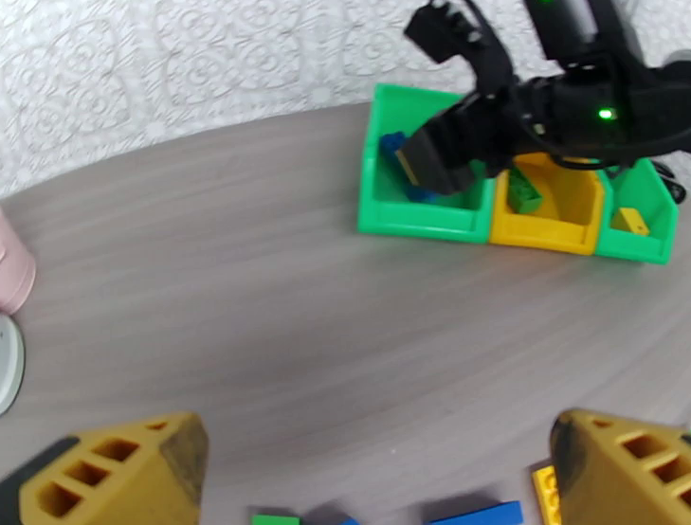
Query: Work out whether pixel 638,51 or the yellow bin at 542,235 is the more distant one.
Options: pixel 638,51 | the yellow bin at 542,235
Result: the yellow bin at 542,235
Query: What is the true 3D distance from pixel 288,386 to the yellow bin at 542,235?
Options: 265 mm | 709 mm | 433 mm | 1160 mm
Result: 265 mm
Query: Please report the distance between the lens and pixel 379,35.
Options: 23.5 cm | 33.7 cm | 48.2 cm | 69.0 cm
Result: 48.2 cm
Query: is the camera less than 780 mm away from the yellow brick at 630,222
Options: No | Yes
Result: Yes
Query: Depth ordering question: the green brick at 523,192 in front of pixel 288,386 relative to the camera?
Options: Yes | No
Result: No
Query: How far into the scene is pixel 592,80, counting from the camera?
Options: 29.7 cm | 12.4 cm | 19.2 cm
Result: 19.2 cm
